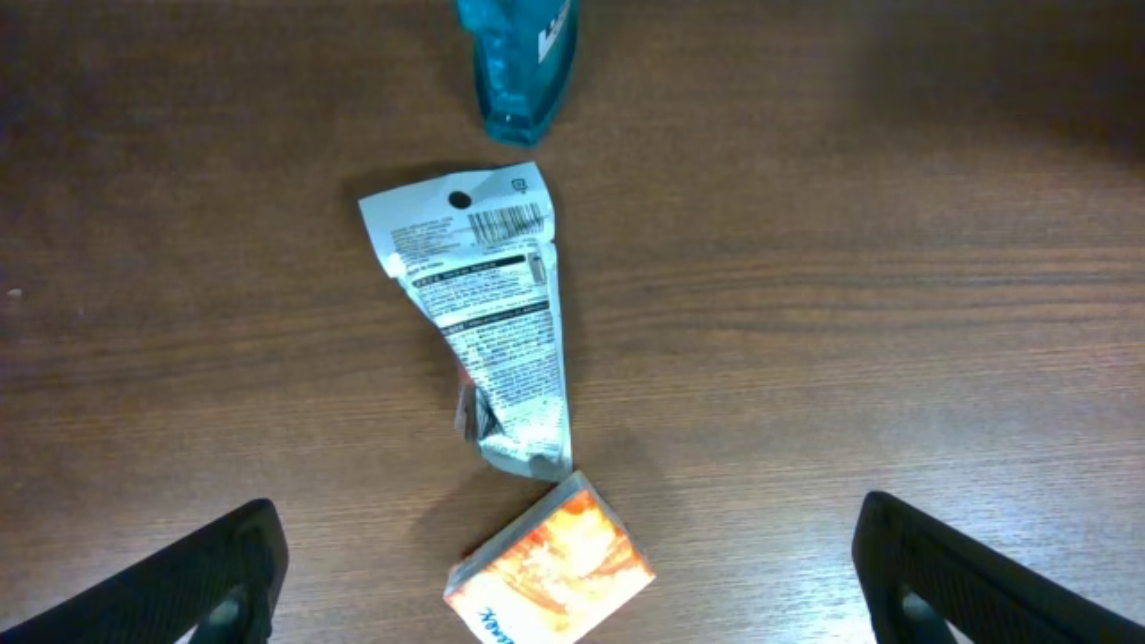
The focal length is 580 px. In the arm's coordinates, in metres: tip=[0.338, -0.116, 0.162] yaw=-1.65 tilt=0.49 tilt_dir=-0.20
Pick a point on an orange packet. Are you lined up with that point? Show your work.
Orange packet: pixel (559, 571)
Where the gripper would land: (548, 413)
Error right in the image ≈ 0.005 m
Error up in the image ≈ -0.063 m
Image right, in the arm's axes = (cos(yaw), sin(yaw)) = (cos(-1.65), sin(-1.65)) = (-0.079, -0.997)
Image up, in the arm's axes = (-sin(yaw), cos(yaw)) = (0.997, -0.079)
Move = error right × image right + error up × image up = 0.005 × (-0.079, -0.997) + (-0.063) × (0.997, -0.079) = (-0.063, 0.000) m
Target = tip + move = (0.338, -0.116) + (-0.063, 0.000) = (0.275, -0.116) m
Length of the move = √((-0.063)² + 0.000²) = 0.063 m
Lined up (within 0.02 m)? 0.063 ≥ 0.02, so no
